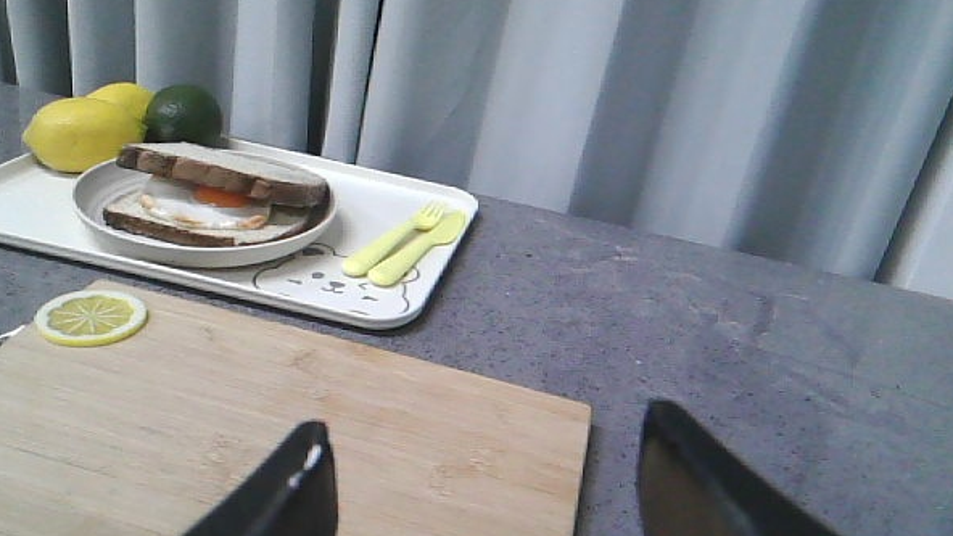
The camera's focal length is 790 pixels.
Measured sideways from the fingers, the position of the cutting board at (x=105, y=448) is 183 mm to the left.
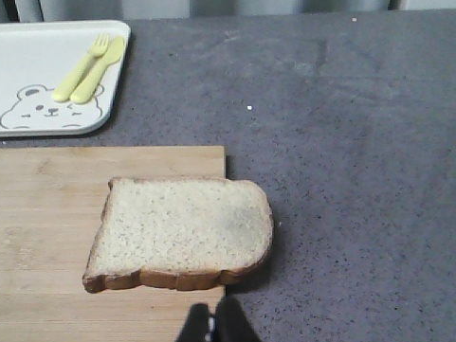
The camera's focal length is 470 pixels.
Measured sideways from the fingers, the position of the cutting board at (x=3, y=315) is 152 mm to the left.
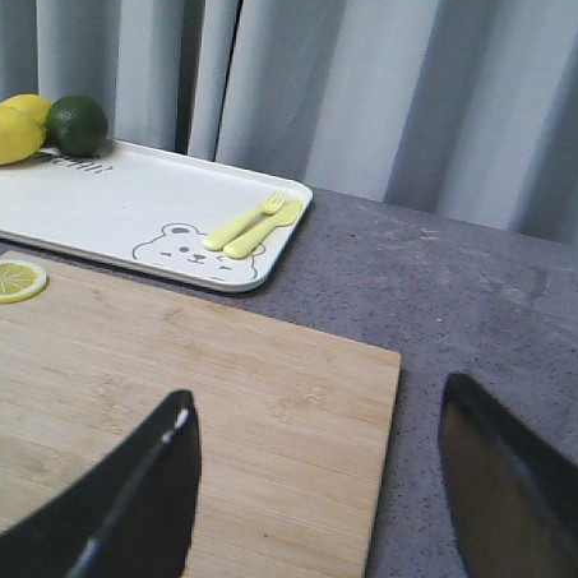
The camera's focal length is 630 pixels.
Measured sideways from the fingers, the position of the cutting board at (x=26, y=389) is 175 mm to the left.
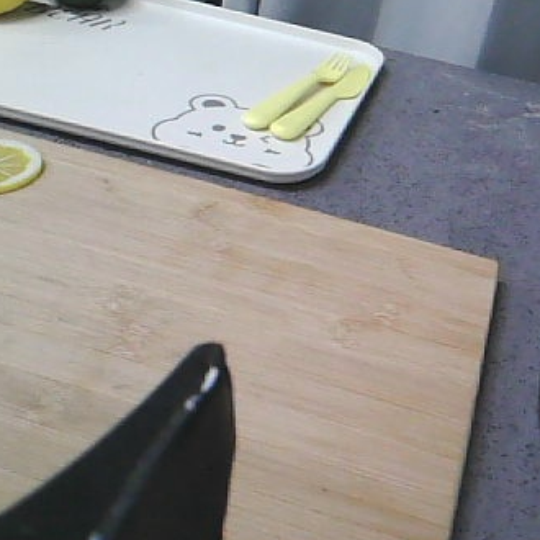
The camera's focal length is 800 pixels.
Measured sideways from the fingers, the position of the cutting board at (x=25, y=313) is 167 mm to the left.
